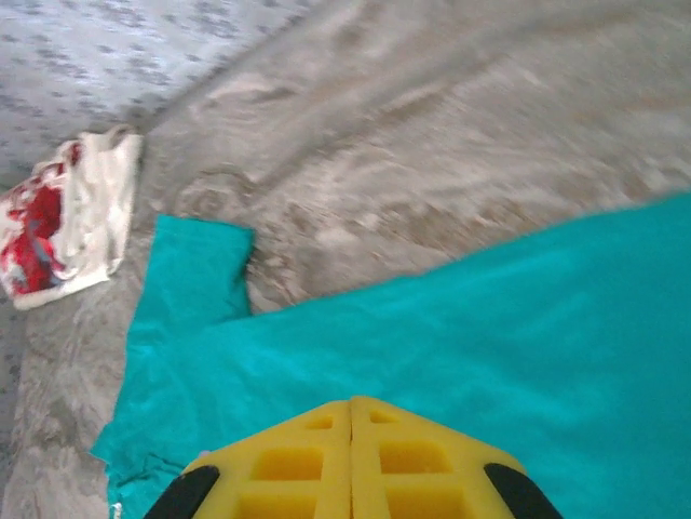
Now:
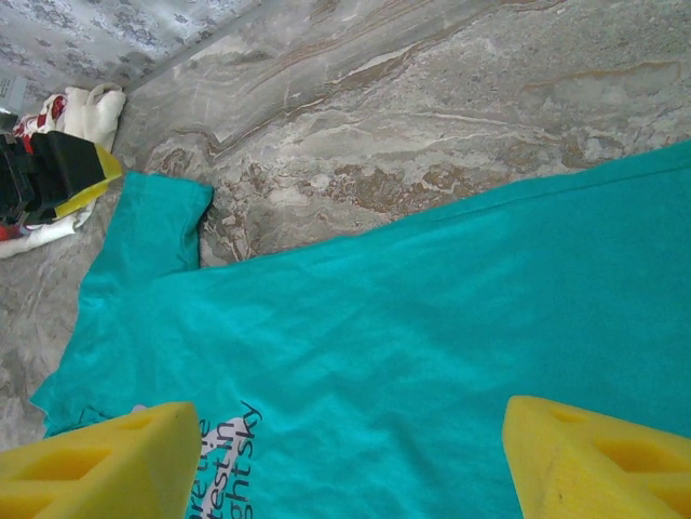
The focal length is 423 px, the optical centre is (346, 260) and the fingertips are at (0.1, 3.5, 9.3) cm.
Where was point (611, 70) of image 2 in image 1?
[665, 99]
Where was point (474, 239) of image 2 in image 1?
[544, 275]
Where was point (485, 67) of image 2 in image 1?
[530, 100]
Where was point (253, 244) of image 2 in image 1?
[304, 285]
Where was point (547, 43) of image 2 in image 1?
[594, 74]
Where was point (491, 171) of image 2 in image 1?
[551, 205]
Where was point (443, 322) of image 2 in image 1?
[520, 358]
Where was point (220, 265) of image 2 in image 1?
[274, 309]
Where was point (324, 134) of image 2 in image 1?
[365, 171]
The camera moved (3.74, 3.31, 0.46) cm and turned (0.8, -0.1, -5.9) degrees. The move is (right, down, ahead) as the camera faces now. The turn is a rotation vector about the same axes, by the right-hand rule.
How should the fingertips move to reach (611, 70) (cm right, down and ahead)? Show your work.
Same point in image 1: (665, 99)
Lens distortion: small
Corrected for the turn = (665, 99) rotated by (-0.8, 0.1, 5.9) degrees = (679, 139)
Disparity in y = 139 - 70 = 69 px
Pixels from centre = 139 - 260 = -121 px
Depth = (focal length × move down - pixels from centre × move ahead) / disparity = (423 × 3.31 - (-121) × 0.46) / 69 = (1400.13 - (-55.66)) / 69 = 1455.79 / 69 = 21.1 cm
Right of the camera ≈ 13.4 cm
Down from the camera ≈ -9.6 cm
Offset = (right, down, depth) - fingertips = (13.4, -9.6, 21.1) - (0.1, 3.5, 9.3) = (13.3, -13.1, 11.8) cm
If I closed now, would that point be between the fingertips? no
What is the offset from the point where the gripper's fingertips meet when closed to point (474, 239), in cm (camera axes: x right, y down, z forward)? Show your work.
Same point in image 1: (544, 275)
Lens distortion: small
Corrected for the turn = (544, 275) rotated by (-0.8, 0.1, 5.9) degrees = (542, 301)
Disparity in x = 542 - 474 = 68 px
Pixels from centre = 542 - 346 = 196 px
Depth = (focal length × move right - pixels from centre × move ahead) / disparity = (423 × 3.74 - 196 × 0.46) / 68 = (1582.02 - 90.16) / 68 = 1491.86 / 68 = 21.9 cm
Right of the camera = (x - centre x) × depth / focal length = (474 - 346) × 21.9 / 423 = 6.6 cm
Down from the camera = (y - centre y) × depth / focal length = (239 - 260) × 21.9 / 423 = -1.1 cm
Offset = (right, down, depth) - fingertips = (6.6, -1.1, 21.9) - (0.1, 3.5, 9.3) = (6.5, -4.6, 12.6) cm
If I closed now, would that point be between the fingertips? no
